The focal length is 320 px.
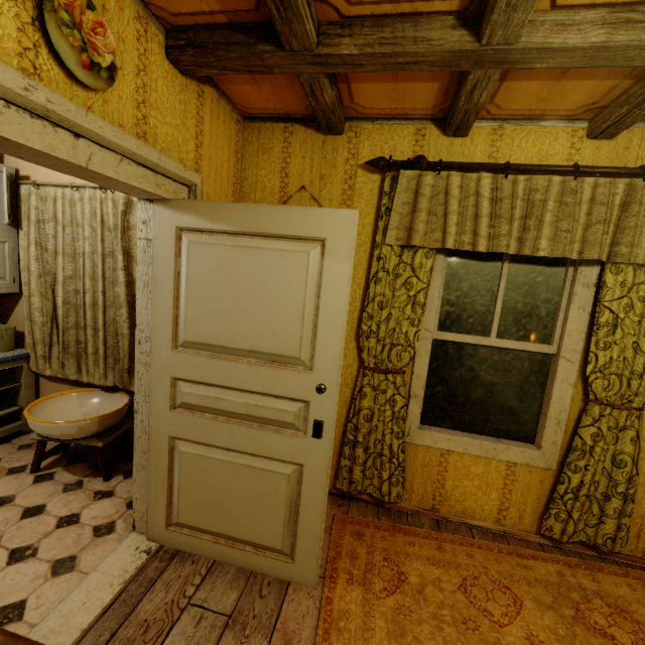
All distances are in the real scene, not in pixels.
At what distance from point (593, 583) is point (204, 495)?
2542mm

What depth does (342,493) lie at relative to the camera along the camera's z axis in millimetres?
2674

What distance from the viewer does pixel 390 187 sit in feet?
7.21

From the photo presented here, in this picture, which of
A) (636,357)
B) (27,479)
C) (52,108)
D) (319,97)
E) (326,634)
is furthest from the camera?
(27,479)

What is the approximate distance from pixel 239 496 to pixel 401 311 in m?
1.56

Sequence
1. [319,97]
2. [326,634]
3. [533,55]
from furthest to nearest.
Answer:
[319,97], [326,634], [533,55]

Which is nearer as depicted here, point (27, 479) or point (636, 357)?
point (636, 357)

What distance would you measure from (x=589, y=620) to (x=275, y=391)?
2211 mm

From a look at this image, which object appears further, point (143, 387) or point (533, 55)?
point (143, 387)

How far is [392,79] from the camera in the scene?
5.96ft

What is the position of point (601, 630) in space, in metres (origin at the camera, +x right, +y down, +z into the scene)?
(1.54, 1.70, 1.79)

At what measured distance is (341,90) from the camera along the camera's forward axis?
1.97 metres

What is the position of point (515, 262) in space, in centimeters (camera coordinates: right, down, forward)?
(137, -43, 229)

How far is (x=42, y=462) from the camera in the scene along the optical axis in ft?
9.00

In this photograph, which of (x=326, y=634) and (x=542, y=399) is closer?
(x=326, y=634)

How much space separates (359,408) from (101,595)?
180 centimetres

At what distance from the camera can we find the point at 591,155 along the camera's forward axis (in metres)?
2.04

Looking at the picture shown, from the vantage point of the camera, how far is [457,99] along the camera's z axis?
179cm

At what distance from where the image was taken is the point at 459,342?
7.98 feet

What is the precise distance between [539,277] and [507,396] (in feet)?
2.93

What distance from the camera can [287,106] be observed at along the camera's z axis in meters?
2.23

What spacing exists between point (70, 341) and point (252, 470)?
225 cm

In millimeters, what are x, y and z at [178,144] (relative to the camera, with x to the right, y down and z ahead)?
(-802, -993, 1801)
